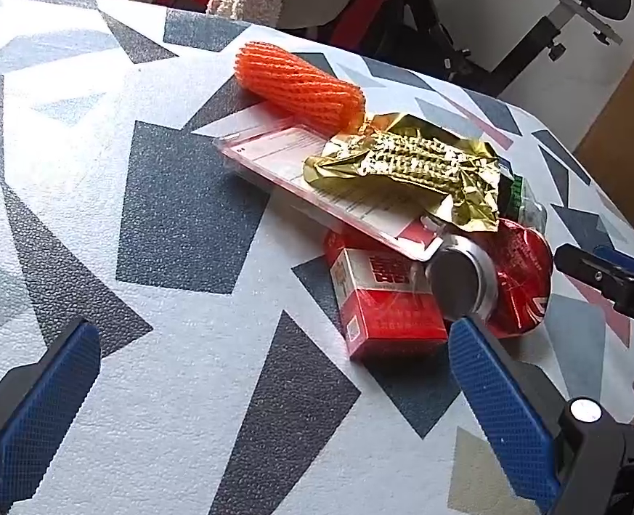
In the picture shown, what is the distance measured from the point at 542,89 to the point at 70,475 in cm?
145.5

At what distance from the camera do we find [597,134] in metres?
0.736

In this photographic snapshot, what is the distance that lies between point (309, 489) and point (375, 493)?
3.5 centimetres

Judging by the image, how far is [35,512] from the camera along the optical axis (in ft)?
0.436

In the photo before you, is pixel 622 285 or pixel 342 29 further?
pixel 342 29

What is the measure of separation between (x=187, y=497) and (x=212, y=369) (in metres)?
0.067

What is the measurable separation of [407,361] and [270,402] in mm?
91

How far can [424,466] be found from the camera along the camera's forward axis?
218 millimetres

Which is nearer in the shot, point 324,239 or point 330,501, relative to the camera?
point 330,501

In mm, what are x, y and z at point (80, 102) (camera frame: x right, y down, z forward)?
(-182, -116, 295)

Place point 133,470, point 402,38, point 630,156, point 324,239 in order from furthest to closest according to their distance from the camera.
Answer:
point 402,38 > point 630,156 > point 324,239 > point 133,470

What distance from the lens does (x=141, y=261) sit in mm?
234

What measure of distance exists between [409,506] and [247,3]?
0.813 metres

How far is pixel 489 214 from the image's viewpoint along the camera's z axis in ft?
0.894

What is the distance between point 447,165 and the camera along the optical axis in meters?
0.292

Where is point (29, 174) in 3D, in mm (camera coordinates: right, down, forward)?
(-179, -47, 234)

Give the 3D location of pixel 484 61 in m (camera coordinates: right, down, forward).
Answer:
(0.574, -0.626, 1.310)

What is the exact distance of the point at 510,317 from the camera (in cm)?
27.4

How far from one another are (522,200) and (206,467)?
321 mm

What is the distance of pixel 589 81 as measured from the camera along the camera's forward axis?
3.550 ft

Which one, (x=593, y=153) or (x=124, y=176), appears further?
(x=593, y=153)

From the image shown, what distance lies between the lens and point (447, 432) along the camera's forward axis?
0.238 m

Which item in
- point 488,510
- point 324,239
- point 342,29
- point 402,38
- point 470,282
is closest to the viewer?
point 488,510
